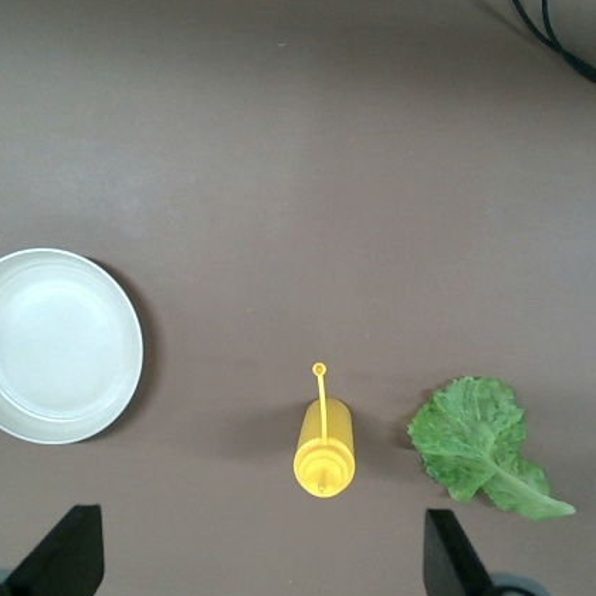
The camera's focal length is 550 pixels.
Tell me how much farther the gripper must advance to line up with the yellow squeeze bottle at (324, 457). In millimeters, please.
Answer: Still 243 millimeters.
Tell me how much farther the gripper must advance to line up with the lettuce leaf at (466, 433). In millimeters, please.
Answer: Still 364 millimeters.
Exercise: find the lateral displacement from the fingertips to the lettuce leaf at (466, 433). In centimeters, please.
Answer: Close to 17.3 centimeters to the right.
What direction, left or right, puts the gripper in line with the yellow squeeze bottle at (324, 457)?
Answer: The yellow squeeze bottle at (324, 457)? right.
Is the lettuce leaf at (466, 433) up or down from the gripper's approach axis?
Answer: In gripper coordinates, pointing straight at the lettuce leaf at (466, 433) requires the gripper to move down.
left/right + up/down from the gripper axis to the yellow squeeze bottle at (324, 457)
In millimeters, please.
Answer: The gripper should go 28 millimeters to the right and 71 millimeters down.
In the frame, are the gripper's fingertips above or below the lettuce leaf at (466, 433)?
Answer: The gripper's fingertips appear below the lettuce leaf at (466, 433) in the frame.
